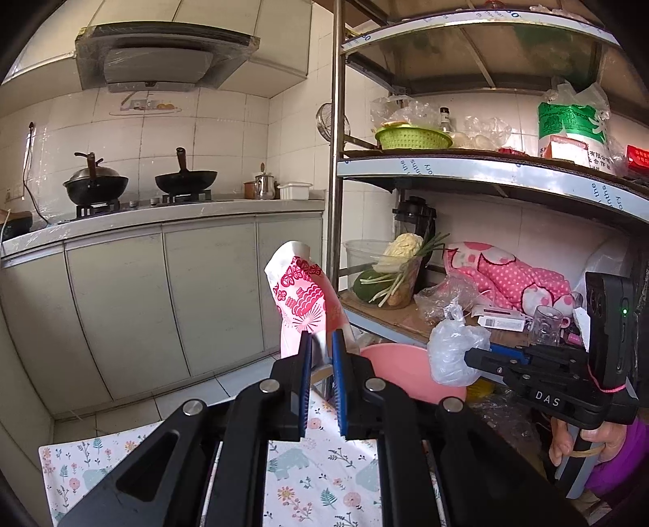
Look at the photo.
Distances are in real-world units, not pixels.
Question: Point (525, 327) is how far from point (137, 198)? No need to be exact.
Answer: ~173cm

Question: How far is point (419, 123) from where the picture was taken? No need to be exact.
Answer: ~46cm

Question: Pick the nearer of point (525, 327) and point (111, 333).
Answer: point (525, 327)

